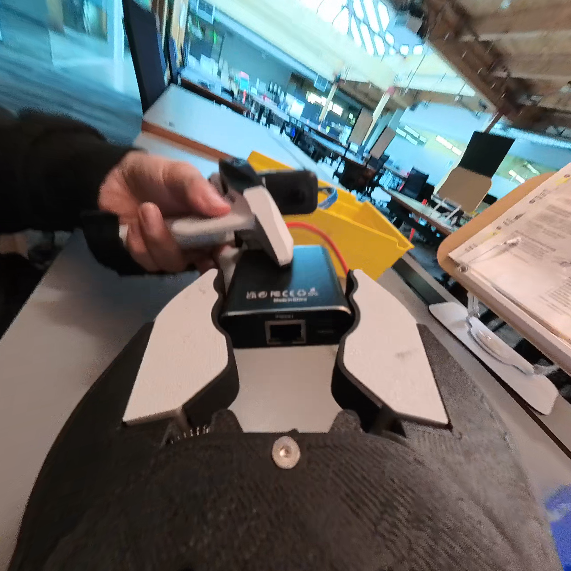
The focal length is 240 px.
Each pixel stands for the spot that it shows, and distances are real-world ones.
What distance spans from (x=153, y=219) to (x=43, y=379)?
0.401 ft

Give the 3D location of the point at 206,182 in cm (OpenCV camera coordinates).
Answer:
(-5.0, -6.5, 15.2)

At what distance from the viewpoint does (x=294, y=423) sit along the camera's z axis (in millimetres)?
196

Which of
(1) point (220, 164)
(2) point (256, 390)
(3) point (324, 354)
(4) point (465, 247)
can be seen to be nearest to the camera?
(1) point (220, 164)

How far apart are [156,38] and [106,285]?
1518 millimetres

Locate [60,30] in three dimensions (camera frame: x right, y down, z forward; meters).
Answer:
(-3.525, -3.991, 3.753)

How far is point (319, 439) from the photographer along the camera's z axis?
0.171 ft

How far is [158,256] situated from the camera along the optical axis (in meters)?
0.171

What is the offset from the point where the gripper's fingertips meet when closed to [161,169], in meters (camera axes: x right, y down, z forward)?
(-0.086, -0.072, 0.020)

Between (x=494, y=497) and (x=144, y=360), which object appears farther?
(x=144, y=360)

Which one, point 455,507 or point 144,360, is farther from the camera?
point 144,360

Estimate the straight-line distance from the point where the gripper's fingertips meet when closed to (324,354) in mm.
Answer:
157

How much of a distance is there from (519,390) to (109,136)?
3.518 m

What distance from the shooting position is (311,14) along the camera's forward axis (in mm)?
4892

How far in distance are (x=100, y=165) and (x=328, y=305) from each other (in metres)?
0.198

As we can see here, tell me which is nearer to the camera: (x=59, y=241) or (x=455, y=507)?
(x=455, y=507)

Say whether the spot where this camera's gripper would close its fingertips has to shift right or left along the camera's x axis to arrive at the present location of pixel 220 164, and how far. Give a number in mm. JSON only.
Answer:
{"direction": "left", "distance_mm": 47}

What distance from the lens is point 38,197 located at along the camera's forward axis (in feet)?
0.615

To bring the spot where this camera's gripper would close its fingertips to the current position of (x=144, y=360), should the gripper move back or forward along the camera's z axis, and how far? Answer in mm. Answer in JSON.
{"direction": "back", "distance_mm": 70}

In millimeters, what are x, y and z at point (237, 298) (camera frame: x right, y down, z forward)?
(-20, 6, 102)

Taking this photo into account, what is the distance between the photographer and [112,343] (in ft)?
0.607

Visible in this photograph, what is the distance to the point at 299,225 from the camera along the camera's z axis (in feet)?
1.072

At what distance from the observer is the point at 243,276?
0.117 metres

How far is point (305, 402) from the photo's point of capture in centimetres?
21.4

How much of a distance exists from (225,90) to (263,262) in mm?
3587

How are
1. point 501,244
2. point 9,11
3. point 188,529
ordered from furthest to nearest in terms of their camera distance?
1. point 9,11
2. point 501,244
3. point 188,529

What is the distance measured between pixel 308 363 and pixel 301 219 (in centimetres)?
20.1
